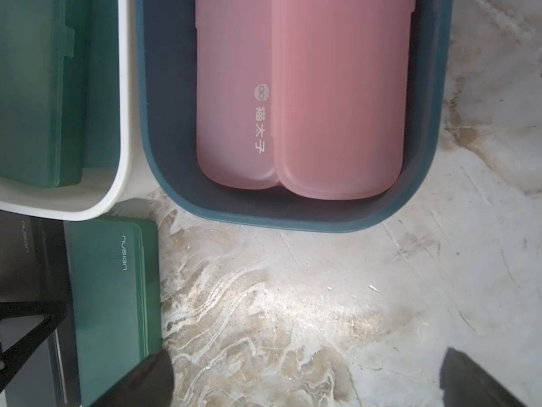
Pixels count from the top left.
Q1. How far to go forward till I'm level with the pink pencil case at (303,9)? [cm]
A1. 11.7 cm

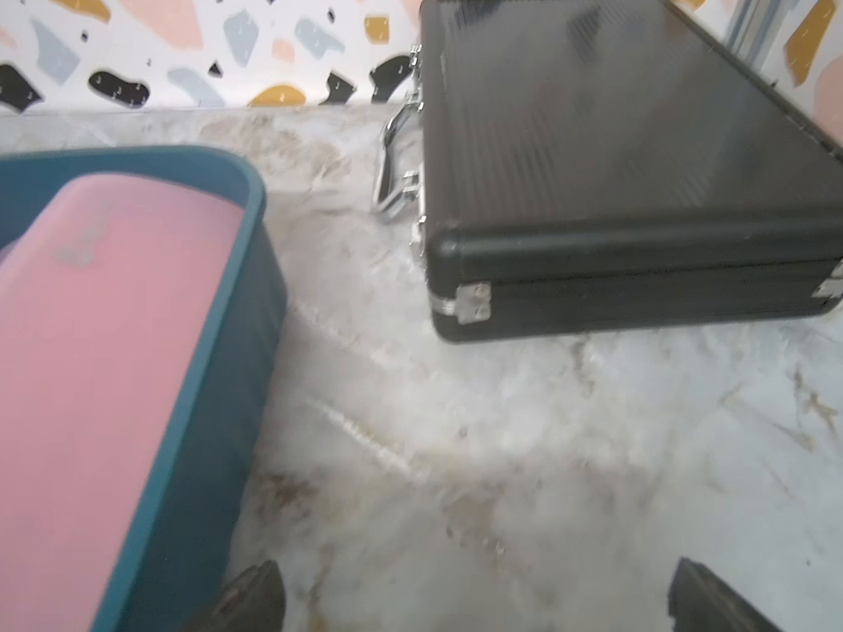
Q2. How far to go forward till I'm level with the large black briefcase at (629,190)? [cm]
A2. 12.5 cm

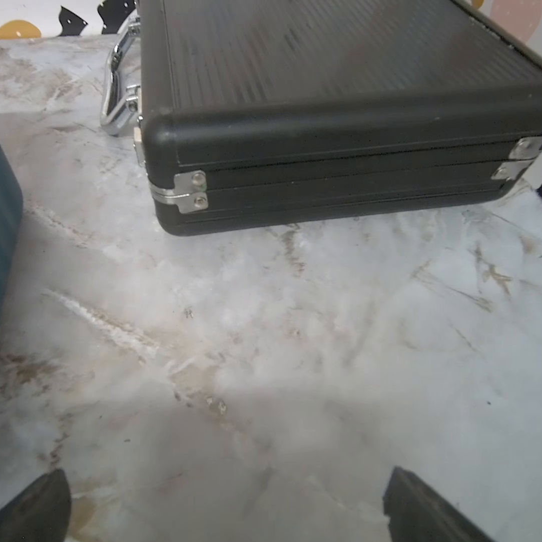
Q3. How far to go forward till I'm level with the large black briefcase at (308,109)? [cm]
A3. 10.1 cm

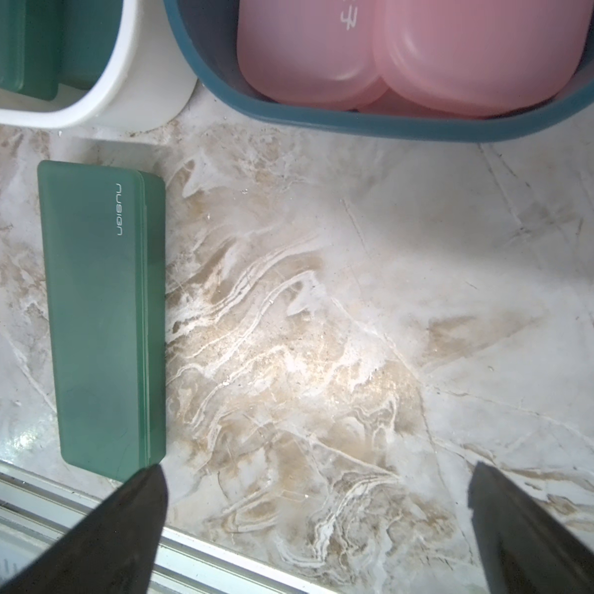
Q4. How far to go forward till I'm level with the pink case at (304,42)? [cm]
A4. 10.1 cm

